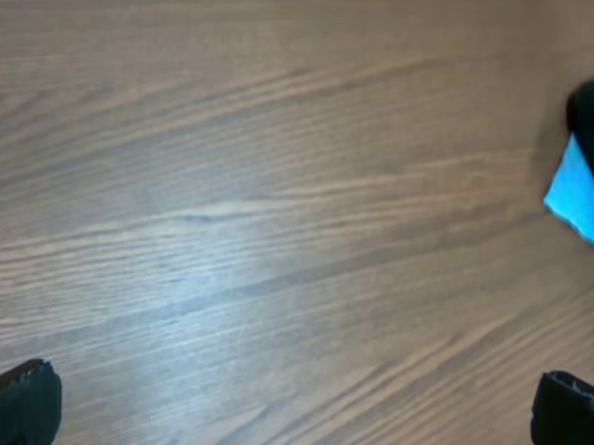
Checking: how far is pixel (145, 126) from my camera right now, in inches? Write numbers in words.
Sixteen inches.
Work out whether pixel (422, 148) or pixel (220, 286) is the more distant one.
Pixel (422, 148).
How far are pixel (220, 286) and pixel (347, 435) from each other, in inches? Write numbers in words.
Six inches.
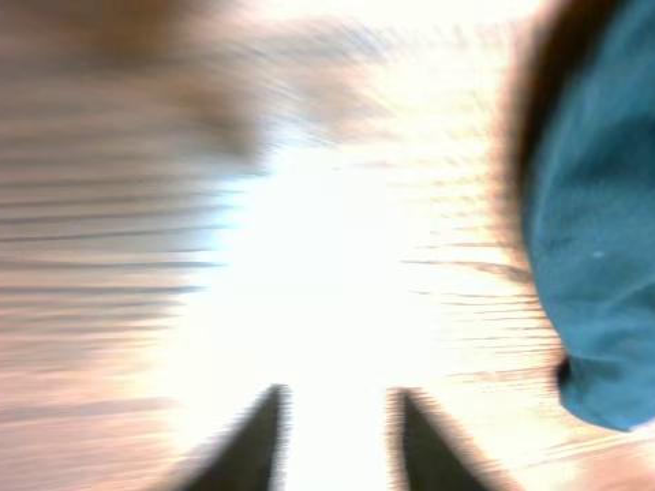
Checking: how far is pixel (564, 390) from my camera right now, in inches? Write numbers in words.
Eight inches.
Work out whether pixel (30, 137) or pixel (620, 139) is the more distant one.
Pixel (620, 139).
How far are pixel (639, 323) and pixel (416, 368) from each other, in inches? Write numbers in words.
Three inches.
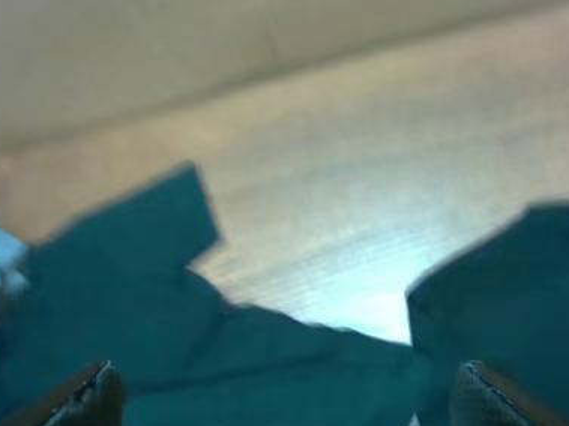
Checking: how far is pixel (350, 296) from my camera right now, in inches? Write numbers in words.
Twenty-two inches.
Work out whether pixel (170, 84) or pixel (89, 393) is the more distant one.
Pixel (170, 84).
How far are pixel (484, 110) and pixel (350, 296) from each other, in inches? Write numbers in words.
Eleven inches.
